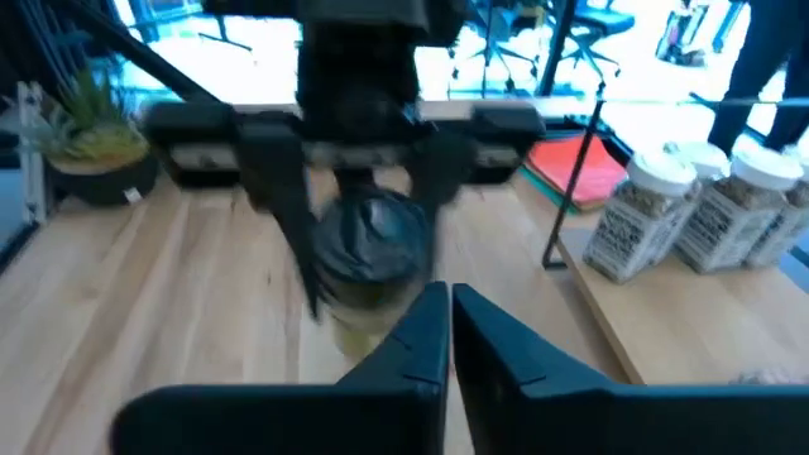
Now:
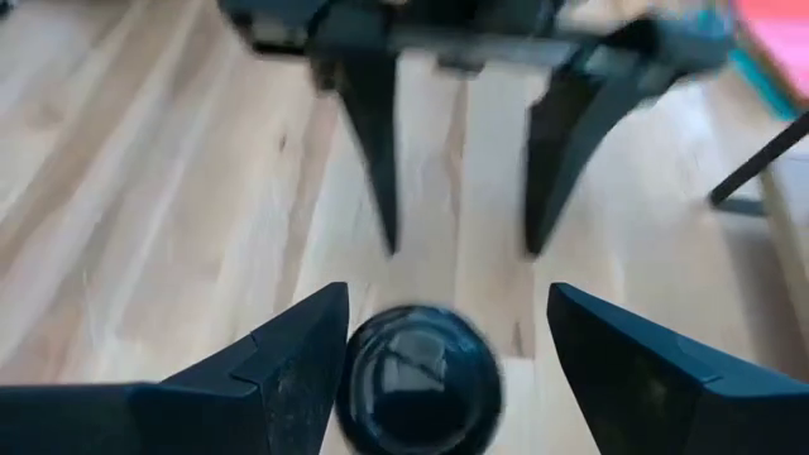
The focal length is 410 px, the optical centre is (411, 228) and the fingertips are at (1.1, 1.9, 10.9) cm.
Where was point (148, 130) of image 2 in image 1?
[168, 288]
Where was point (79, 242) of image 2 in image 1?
[130, 370]
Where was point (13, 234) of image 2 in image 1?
[76, 377]
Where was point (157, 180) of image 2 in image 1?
[182, 318]
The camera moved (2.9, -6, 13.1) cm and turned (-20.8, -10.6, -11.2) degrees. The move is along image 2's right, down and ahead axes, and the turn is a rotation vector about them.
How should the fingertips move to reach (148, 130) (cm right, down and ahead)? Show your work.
Match in image 1: (168, 288)
Lens distortion: small
Corrected for the turn = (168, 288) rotated by (20.8, 10.6, 11.2) degrees = (263, 100)
Disparity in x = 263 − 148 = 115 px
Pixels from centre = 263 − 411 = -148 px
Depth = (focal length × move right − pixels from centre × move ahead) / disparity = (410 × 2.9 − (-148) × 13.1) / 115 = (1189 − (-1938.8)) / 115 = 3127.8 / 115 = 27.2 cm
Right of the camera ≈ -17.7 cm
Down from the camera ≈ -6.6 cm
Offset = (right, down, depth) − fingertips = (-17.7, -6.6, 27.2) − (1.1, 1.9, 10.9) = (-18.8, -8.5, 16.3) cm
Would the fingertips close on that exact spot? no
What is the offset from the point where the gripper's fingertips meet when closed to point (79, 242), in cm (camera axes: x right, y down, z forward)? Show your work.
Match in image 1: (130, 370)
Lens distortion: small
Corrected for the turn = (130, 370) rotated by (20.8, 10.6, 11.2) degrees = (231, 168)
Disparity in x = 231 − 79 = 152 px
Pixels from centre = 231 − 411 = -180 px
Depth = (focal length × move right − pixels from centre × move ahead) / disparity = (410 × 2.9 − (-180) × 13.1) / 152 = (1189 − (-2358)) / 152 = 3547 / 152 = 23.3 cm
Right of the camera ≈ -19.2 cm
Down from the camera ≈ 0.8 cm
Offset = (right, down, depth) − fingertips = (-19.2, 0.8, 23.3) − (1.1, 1.9, 10.9) = (-20.3, -1.1, 12.4) cm
Would the fingertips close on that exact spot? no
